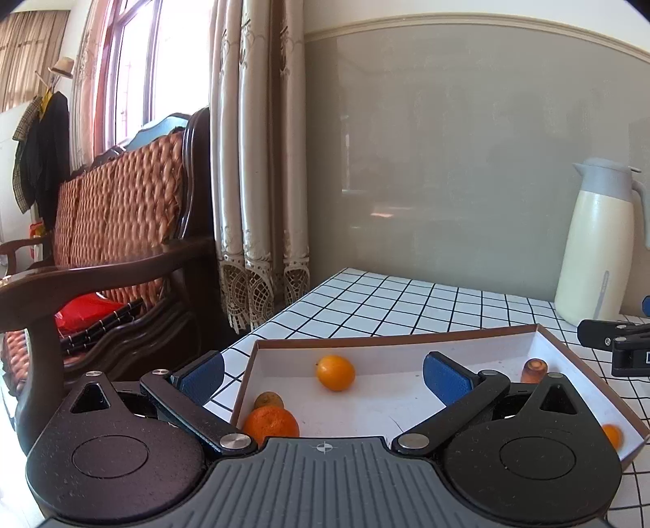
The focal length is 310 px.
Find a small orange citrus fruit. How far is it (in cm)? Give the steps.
Pixel: (335, 371)
Edges: (321, 358), (349, 386)
Size in the image = √((349 - 321)² + (386 - 358)²) = 40 px
True size ≈ 3.8 cm
Depth = focal length × true size / size in the image = 310 × 3.8 / 40 = 29.4 cm
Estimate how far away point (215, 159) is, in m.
0.585
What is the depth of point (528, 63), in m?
0.364
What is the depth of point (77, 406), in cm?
6.2
